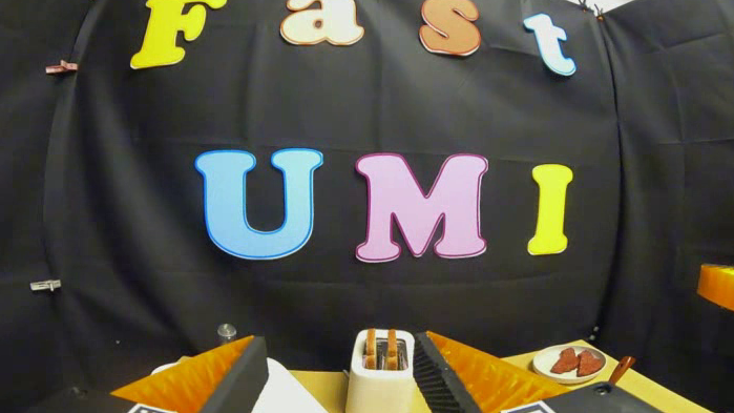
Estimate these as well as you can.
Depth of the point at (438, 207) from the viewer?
85.7 cm, roughly.
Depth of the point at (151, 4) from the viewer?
74.0 cm, roughly.
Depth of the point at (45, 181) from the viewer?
64.7 cm, roughly.
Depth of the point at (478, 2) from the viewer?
86.9 cm, roughly.
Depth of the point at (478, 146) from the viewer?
85.4 cm, roughly.
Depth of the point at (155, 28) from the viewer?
75.3 cm, roughly.
